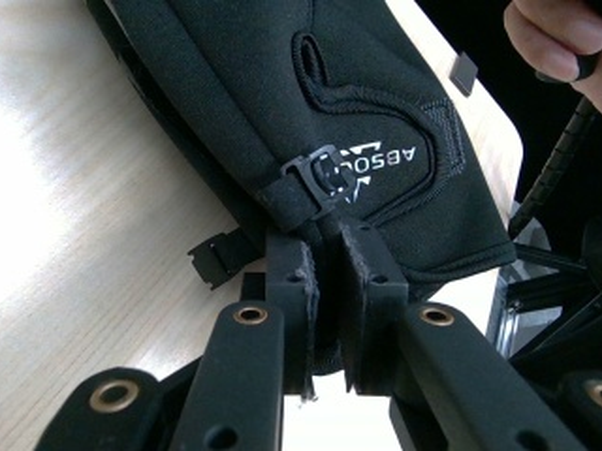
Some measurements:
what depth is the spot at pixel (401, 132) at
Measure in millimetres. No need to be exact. Its depth is about 137 millimetres.
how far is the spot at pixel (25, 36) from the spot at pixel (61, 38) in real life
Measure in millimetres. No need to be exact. Approximately 11 millimetres.
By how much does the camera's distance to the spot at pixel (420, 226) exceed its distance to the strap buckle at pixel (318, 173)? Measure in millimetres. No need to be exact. by 44 millimetres
